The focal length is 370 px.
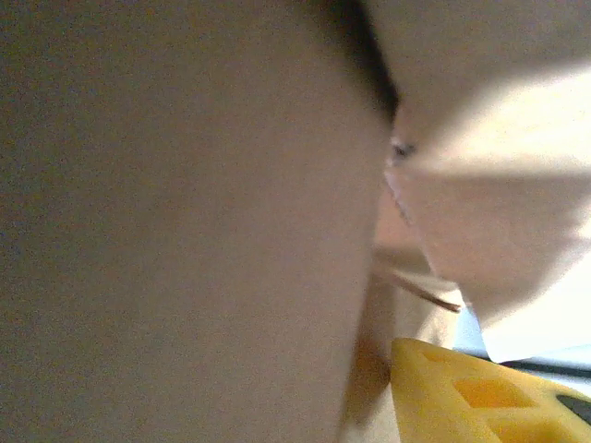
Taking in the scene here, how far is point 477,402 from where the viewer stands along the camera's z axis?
70mm

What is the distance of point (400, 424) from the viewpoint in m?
0.086

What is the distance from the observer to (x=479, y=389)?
70mm

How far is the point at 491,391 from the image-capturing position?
0.229 ft

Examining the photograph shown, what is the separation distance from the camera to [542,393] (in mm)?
62

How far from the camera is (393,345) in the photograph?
8.9 cm

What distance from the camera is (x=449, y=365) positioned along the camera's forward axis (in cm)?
7.4

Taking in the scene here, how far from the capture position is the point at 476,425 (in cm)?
5.4

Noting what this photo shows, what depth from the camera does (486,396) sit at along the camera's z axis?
0.070 m
